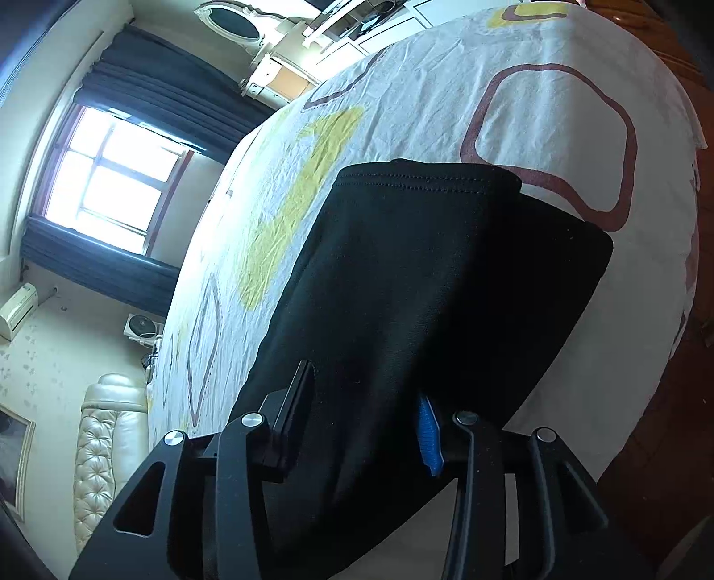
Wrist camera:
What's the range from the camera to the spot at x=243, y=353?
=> The depth of the spot at x=243, y=353 is 26.6 cm.
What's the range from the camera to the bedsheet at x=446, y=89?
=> The depth of the bedsheet at x=446, y=89 is 15.9 cm.
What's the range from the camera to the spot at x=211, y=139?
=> The depth of the spot at x=211, y=139 is 219.1 cm.
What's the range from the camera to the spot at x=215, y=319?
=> The depth of the spot at x=215, y=319 is 40.0 cm.
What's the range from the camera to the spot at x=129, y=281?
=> The depth of the spot at x=129, y=281 is 220.5 cm.
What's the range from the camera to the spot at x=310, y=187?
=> The depth of the spot at x=310, y=187 is 26.8 cm.
